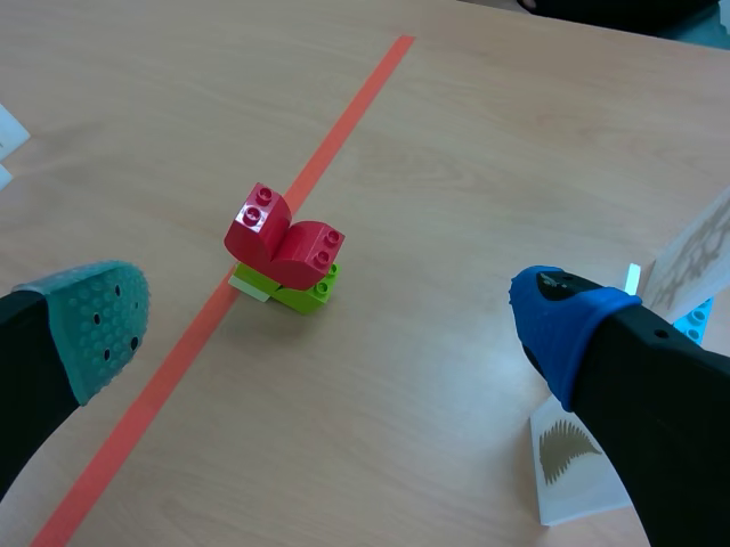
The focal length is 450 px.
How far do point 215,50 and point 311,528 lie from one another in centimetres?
51.7

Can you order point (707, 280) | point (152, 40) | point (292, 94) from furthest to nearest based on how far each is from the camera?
point (152, 40) > point (292, 94) > point (707, 280)

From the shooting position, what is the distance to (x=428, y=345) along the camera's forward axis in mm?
330

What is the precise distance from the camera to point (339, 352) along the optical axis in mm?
330

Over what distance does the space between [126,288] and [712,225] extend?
0.306 m

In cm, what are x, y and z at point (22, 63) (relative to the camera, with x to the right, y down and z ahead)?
(-42.7, -25.4, 53.7)

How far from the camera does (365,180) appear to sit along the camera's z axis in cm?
41.4

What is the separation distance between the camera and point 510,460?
11.35 inches

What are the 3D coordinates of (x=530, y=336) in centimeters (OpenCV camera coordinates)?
(3.7, 1.5, 10.3)

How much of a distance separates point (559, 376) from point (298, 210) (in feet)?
1.087

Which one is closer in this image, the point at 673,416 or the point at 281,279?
the point at 673,416

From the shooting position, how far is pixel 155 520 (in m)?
0.278

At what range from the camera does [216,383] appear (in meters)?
0.321

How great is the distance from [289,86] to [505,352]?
0.363 metres

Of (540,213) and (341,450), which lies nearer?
(341,450)

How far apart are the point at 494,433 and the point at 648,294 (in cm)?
15.6

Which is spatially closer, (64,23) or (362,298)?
(362,298)

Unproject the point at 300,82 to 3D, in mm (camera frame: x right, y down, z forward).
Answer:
(-79, -208, 490)

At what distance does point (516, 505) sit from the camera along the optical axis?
0.902 ft

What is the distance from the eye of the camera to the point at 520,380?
314mm

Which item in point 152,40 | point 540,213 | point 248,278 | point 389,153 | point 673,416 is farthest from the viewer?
point 152,40

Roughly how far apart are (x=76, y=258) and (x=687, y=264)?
0.466 m

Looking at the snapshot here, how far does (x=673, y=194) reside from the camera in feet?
1.284
